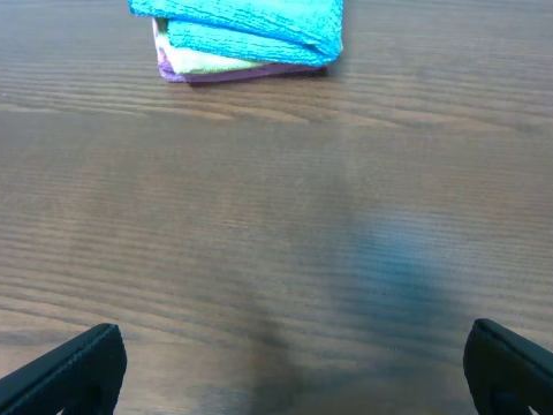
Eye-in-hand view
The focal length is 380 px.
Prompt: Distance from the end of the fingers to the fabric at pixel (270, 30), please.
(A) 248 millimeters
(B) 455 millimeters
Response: (A) 248 millimeters

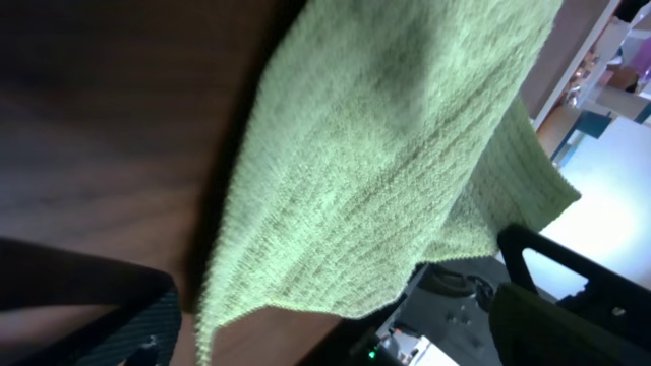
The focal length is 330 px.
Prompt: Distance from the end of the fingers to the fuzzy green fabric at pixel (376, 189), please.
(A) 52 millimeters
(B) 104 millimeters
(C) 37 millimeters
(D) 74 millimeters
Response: (A) 52 millimeters

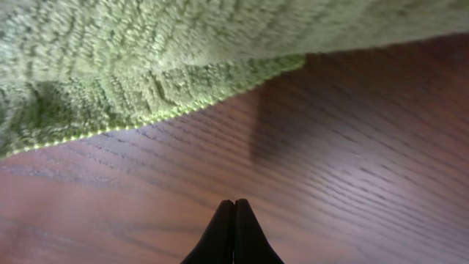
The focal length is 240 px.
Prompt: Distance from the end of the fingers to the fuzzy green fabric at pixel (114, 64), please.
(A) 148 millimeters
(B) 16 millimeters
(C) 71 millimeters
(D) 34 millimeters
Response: (C) 71 millimeters

